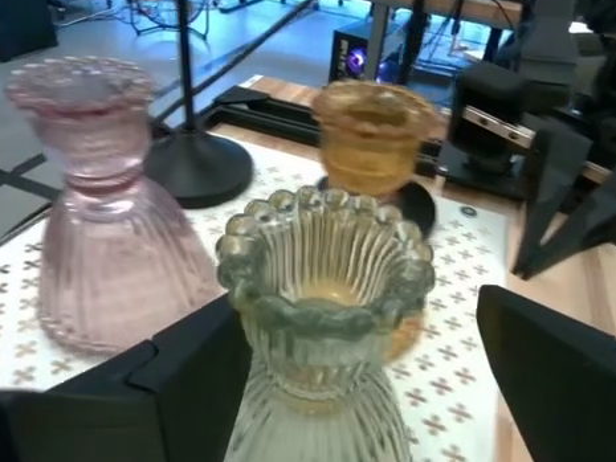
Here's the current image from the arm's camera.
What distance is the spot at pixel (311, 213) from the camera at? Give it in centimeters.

Roughly 9.6 centimeters.

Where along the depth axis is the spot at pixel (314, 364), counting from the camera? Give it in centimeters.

It's roughly 8.4 centimeters from the lens.

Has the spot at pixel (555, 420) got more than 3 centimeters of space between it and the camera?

yes

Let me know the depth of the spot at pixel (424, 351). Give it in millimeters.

185 millimeters from the camera.

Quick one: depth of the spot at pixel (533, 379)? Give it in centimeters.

8.1 centimeters.

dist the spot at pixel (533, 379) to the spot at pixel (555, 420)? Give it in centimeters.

Around 0.9 centimeters, point to point.

